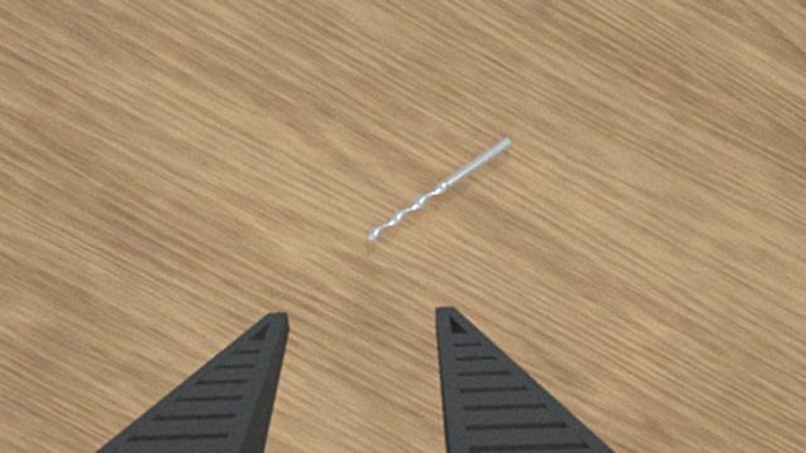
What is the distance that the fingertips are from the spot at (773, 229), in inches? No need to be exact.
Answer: 8 inches
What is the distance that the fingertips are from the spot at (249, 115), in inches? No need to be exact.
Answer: 5 inches
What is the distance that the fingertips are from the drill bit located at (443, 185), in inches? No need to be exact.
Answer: 5 inches
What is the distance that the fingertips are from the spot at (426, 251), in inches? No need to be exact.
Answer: 4 inches
